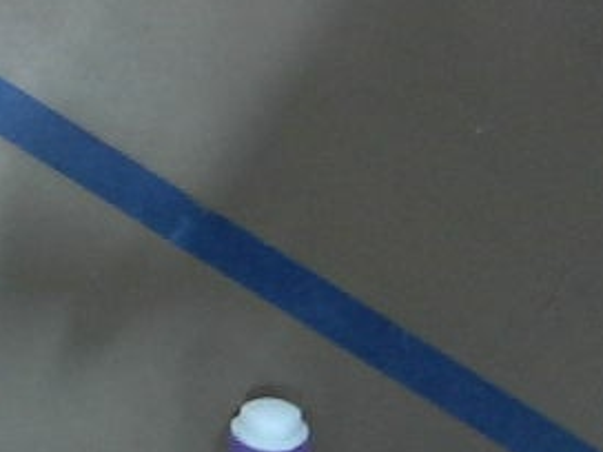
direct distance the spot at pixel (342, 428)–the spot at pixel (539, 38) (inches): 3.4
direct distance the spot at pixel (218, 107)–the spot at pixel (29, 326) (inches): 2.3
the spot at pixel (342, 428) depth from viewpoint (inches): 8.5
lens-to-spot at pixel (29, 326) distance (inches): 8.0
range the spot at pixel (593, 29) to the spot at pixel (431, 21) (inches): 1.2
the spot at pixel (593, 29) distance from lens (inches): 8.0
